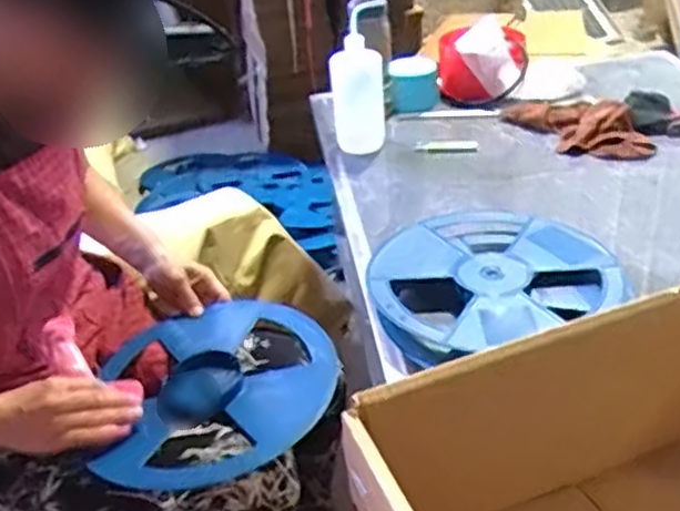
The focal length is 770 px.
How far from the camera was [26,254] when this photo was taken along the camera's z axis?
0.901 meters

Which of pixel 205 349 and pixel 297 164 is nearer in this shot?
pixel 205 349

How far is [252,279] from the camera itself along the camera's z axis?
1.486 meters

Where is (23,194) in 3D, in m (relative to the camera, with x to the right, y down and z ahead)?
(-0.375, -0.072, 0.905)

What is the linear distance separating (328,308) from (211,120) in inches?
43.23

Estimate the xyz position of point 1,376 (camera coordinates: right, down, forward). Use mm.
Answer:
(-399, 143, 906)

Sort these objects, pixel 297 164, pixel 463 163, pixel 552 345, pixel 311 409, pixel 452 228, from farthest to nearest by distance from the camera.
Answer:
pixel 297 164, pixel 463 163, pixel 452 228, pixel 311 409, pixel 552 345

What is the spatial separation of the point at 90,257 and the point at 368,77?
1.943ft

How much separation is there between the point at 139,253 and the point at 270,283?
17.10 inches

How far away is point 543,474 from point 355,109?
2.661ft

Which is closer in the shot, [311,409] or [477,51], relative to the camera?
[311,409]

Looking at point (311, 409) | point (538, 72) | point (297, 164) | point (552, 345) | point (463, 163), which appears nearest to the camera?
point (552, 345)

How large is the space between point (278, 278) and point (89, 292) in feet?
1.603

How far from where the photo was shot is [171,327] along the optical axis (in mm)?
1064

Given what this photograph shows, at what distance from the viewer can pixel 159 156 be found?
91.73 inches

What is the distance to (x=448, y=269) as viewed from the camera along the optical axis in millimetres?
1041

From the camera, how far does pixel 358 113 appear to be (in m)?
1.377

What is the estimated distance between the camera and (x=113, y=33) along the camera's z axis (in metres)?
0.952

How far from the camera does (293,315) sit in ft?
3.412

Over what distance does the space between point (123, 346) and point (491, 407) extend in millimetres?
570

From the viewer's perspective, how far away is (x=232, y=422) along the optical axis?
2.938 ft

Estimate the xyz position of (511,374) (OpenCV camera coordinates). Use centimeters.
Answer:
(14.5, 10.0, 65.6)
